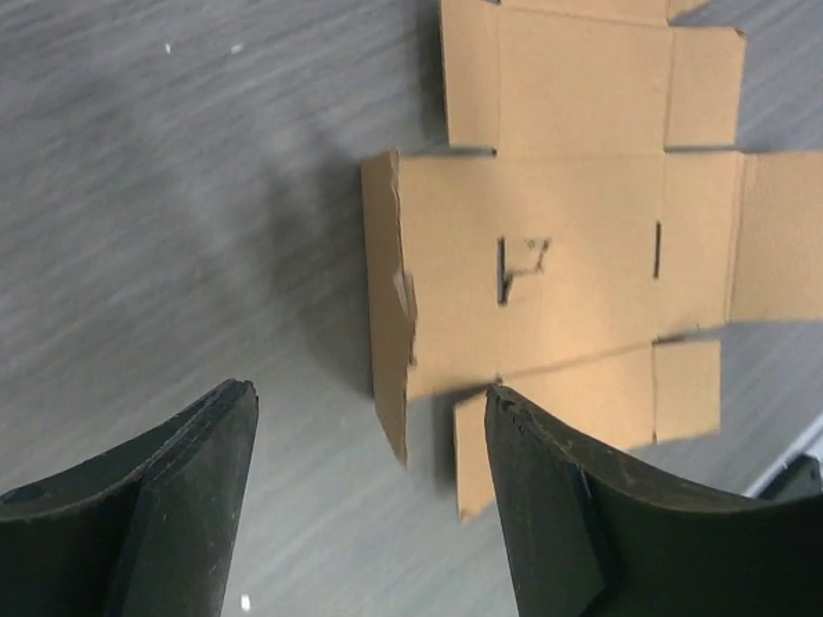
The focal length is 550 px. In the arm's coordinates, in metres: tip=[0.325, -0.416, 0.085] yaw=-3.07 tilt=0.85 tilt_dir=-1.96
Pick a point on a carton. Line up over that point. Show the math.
Carton: at (551, 266)
Going straight down, the gripper lands at: (292, 356)
Error right in the picture: about 0.126 m
Error up in the picture: about 0.033 m
Picture right, in the arm's axes = (cos(yaw), sin(yaw)) = (cos(-3.07), sin(-3.07)) = (-0.997, -0.072)
Picture up, in the arm's axes = (-sin(yaw), cos(yaw)) = (0.072, -0.997)
Move = error right * picture right + error up * picture up = 0.126 * (-0.997, -0.072) + 0.033 * (0.072, -0.997) = (-0.123, -0.042) m
New position = tip + move = (0.325, -0.416) + (-0.123, -0.042) = (0.202, -0.458) m
Length of the move = sqrt((-0.123)^2 + (-0.042)^2) = 0.130 m
Lined up before moving (within 0.02 m)? 0.130 >= 0.02, so no
